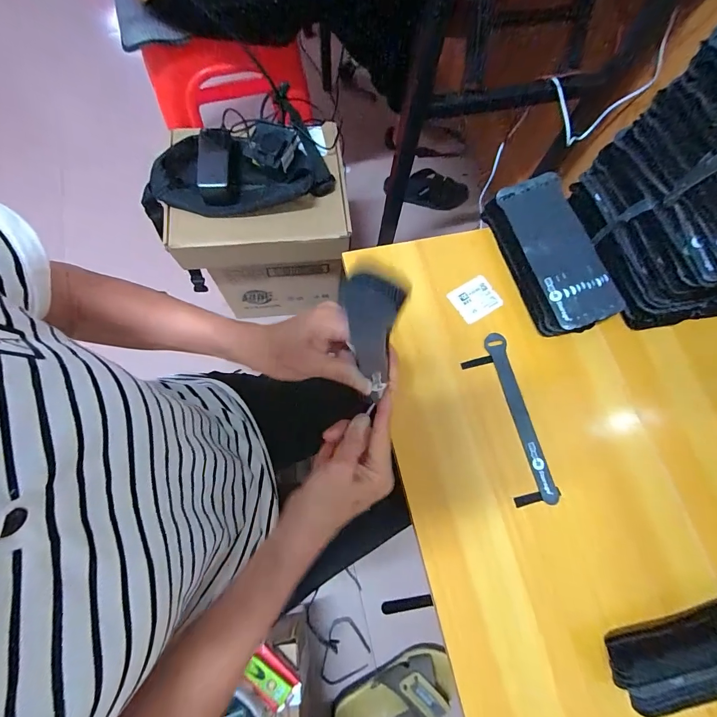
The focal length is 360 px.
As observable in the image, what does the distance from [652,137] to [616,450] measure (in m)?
0.355

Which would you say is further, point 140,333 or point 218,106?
point 218,106

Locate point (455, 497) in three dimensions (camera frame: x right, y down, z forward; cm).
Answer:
(10.6, 15.1, 39.3)

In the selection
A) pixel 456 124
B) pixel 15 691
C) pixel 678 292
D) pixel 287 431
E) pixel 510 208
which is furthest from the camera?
pixel 456 124

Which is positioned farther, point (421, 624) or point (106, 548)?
point (421, 624)

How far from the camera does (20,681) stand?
0.486ft

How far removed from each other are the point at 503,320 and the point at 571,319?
7.5cm

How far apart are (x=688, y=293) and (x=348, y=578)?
79.4 cm

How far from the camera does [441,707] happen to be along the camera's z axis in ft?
2.269

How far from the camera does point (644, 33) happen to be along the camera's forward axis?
23.37 inches

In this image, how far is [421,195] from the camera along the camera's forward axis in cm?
117.5

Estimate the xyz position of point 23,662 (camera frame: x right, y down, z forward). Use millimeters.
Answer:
(-140, 128, 151)

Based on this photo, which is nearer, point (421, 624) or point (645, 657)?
point (645, 657)

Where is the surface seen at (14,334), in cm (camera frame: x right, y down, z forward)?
(-19.6, -1.3, 20.5)

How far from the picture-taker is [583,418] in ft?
1.469

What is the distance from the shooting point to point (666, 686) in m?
0.316

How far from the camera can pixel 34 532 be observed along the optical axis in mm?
167

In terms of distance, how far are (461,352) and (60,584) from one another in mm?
400

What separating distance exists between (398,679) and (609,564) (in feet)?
1.827

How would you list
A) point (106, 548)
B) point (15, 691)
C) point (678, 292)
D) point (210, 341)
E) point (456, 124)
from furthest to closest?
point (456, 124)
point (678, 292)
point (210, 341)
point (106, 548)
point (15, 691)

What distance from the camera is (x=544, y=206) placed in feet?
1.571

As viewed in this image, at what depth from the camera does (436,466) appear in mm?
408

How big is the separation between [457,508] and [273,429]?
28.7cm
